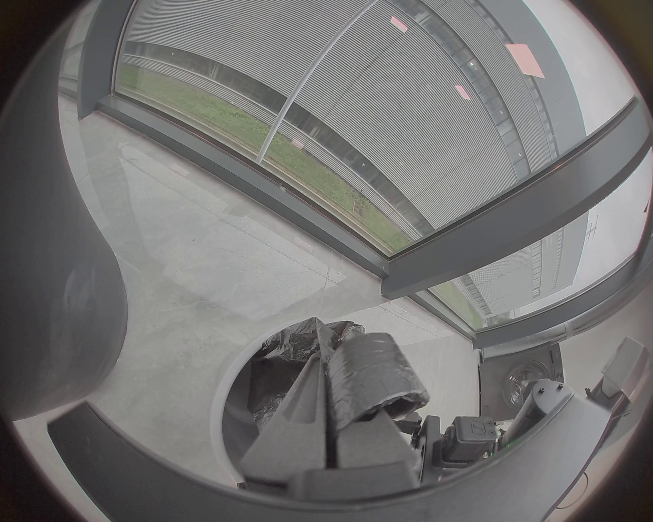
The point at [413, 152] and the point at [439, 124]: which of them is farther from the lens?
The point at [413, 152].
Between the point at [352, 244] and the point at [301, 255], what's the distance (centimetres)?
It's about 20.0 centimeters.
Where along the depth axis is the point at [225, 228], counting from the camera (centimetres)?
That's 41.8 centimeters.
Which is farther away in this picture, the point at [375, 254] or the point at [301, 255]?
The point at [375, 254] is the more distant one.
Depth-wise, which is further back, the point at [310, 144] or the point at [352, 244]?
I'd go with the point at [352, 244].
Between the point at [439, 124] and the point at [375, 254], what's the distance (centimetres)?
That's roughly 49.6 centimeters.
